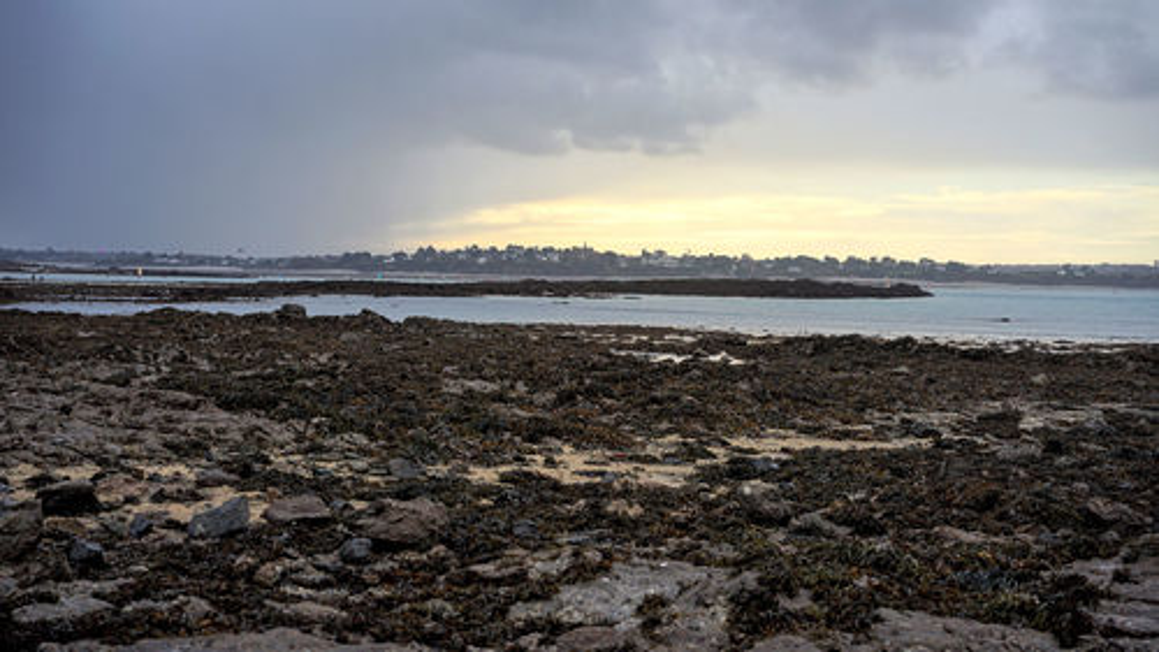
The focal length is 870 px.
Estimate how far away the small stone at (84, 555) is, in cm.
668.4
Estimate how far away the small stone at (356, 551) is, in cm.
736.7
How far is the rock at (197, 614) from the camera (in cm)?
602.0
